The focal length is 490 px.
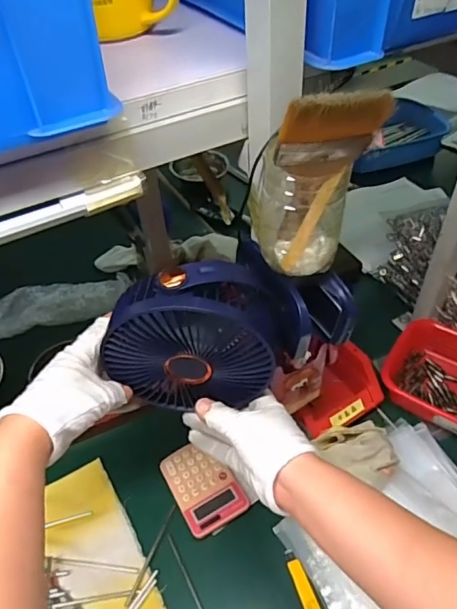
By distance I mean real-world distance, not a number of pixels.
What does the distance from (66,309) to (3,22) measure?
64.1cm

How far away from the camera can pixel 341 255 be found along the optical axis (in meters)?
0.84

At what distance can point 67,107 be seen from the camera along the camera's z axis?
29.2 cm

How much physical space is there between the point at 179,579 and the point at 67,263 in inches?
22.15

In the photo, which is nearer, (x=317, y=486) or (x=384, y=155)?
(x=317, y=486)

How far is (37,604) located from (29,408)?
0.429ft

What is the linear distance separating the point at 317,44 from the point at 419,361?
20.83 inches

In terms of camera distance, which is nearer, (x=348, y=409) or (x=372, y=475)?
(x=372, y=475)

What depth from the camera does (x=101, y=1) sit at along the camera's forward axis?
0.39m

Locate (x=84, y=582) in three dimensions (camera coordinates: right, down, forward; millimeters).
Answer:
(-164, 320, 575)

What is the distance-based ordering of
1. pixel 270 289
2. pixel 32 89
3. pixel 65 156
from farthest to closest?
pixel 270 289 → pixel 65 156 → pixel 32 89

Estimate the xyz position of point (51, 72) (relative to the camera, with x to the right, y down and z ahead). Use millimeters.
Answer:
(-96, -126, 275)

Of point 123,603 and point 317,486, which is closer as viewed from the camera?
point 317,486

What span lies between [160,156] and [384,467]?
442 mm

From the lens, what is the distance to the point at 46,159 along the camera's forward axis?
325mm

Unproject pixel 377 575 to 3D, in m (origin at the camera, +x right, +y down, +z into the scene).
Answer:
(0.099, 0.179, 0.317)

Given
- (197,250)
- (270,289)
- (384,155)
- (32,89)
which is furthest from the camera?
(384,155)

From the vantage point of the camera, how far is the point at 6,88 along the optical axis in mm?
270

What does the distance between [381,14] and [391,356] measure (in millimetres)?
488

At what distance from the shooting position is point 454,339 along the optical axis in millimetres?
743

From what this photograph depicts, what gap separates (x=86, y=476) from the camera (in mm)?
708

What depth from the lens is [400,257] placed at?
2.625 ft

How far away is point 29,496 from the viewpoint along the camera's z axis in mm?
331
